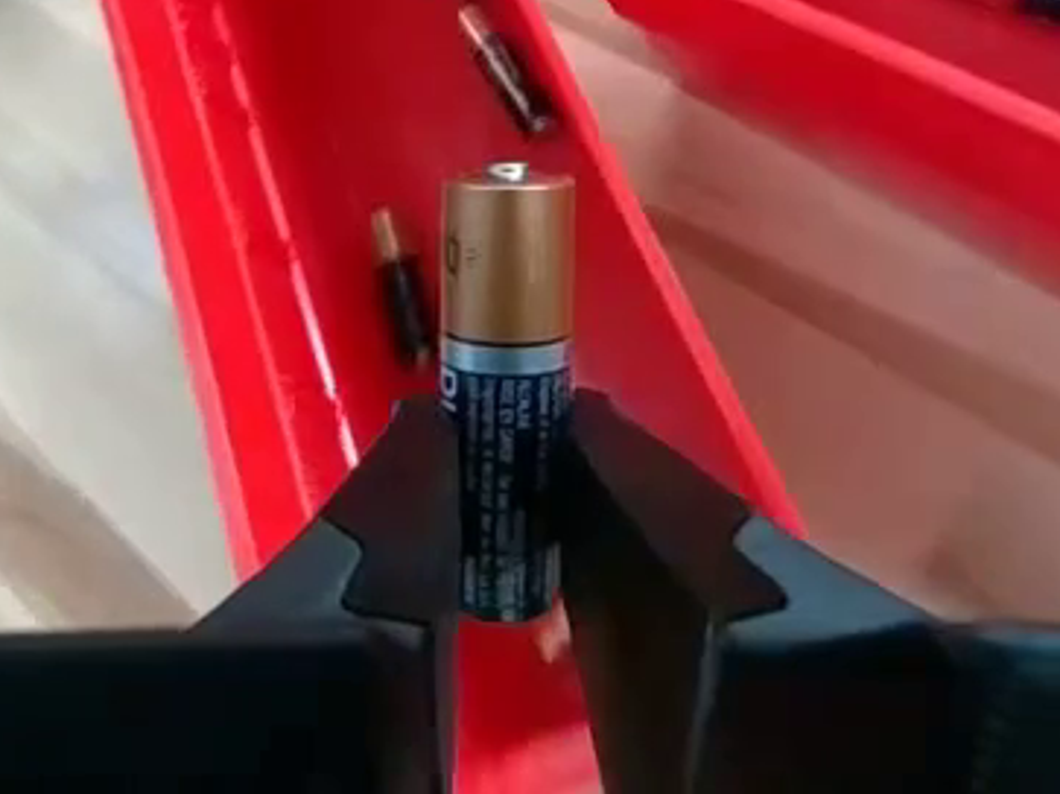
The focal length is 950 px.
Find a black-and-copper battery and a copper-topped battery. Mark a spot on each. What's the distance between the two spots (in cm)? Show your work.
Black-and-copper battery: pixel (506, 386), depth ≈ 9.2 cm
Copper-topped battery: pixel (506, 202), depth ≈ 9.0 cm
Offset across the image ≈ 1.8 cm
Depth offset = 9.2 − 9.0 = 0.2 cm
Straight-line distance = √(offset across the image² + depth offset²) = √(1.8² + 0.2²) = 1.8 cm
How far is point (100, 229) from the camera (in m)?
0.36
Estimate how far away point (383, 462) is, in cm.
8.4
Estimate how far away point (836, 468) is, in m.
0.24
